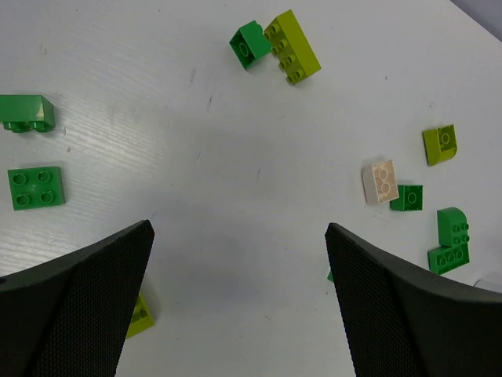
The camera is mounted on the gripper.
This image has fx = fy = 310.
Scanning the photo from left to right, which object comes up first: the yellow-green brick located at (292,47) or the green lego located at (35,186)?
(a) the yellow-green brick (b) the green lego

(b)

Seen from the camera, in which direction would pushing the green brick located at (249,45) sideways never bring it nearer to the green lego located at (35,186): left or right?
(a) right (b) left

(a)

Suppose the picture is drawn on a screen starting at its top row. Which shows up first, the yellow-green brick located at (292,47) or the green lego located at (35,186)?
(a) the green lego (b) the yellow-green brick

(b)

